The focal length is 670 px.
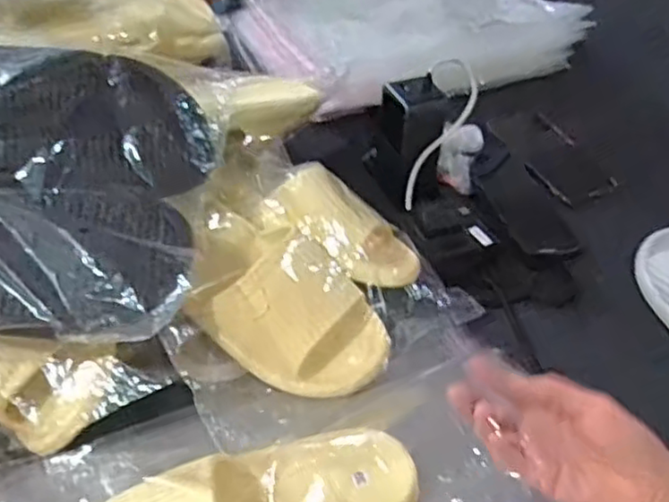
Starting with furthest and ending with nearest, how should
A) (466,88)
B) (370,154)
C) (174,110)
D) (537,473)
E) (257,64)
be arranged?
1. (257,64)
2. (370,154)
3. (466,88)
4. (174,110)
5. (537,473)

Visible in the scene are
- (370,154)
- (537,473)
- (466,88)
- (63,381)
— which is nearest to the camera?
(537,473)

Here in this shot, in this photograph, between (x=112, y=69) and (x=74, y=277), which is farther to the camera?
(x=112, y=69)

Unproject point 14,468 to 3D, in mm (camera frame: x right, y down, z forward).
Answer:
(-224, 152, 468)

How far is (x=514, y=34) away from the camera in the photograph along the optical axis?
93.1 cm

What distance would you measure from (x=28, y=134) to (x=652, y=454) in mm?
469

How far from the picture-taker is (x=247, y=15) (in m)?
1.034

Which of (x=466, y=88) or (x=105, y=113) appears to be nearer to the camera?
(x=105, y=113)

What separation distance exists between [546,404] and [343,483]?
15.0 cm

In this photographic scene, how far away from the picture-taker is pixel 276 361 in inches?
20.11

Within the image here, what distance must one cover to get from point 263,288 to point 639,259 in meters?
0.399

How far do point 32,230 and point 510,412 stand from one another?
336mm

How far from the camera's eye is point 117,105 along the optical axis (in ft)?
1.702

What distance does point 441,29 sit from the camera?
0.975m

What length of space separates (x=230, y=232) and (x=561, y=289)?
1.006ft

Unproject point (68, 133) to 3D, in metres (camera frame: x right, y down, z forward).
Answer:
(-0.197, -0.087, 0.503)

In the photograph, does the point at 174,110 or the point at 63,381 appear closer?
the point at 63,381

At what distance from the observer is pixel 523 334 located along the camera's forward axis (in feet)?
1.943

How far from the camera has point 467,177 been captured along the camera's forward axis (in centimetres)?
73.4

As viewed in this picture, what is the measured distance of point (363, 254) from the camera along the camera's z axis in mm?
548

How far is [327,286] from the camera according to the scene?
0.516 metres

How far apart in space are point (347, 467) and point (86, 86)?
33.9cm

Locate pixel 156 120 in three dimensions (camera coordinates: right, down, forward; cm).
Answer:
(-13.8, -10.1, 52.8)
